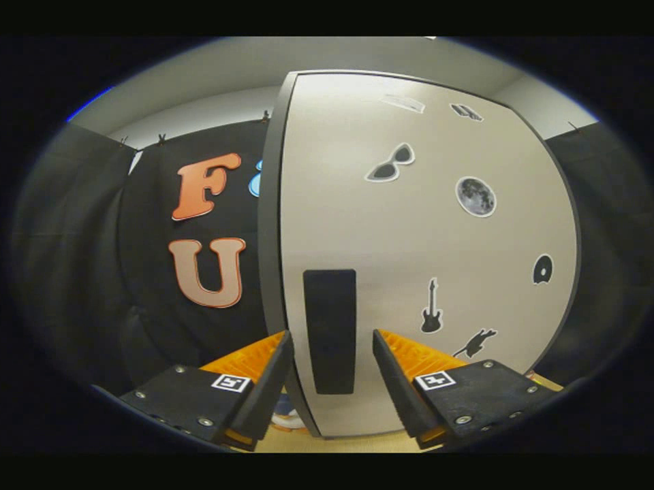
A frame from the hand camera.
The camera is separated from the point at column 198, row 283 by 54.1 centimeters.
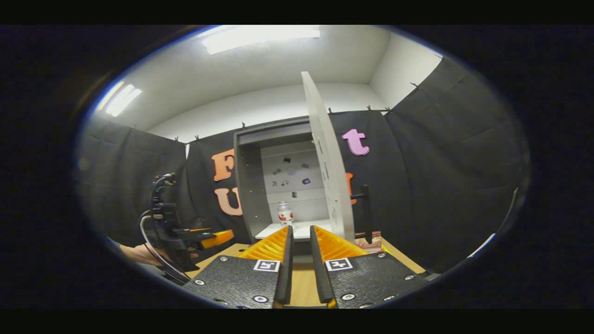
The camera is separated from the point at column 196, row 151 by 92.2 centimeters.
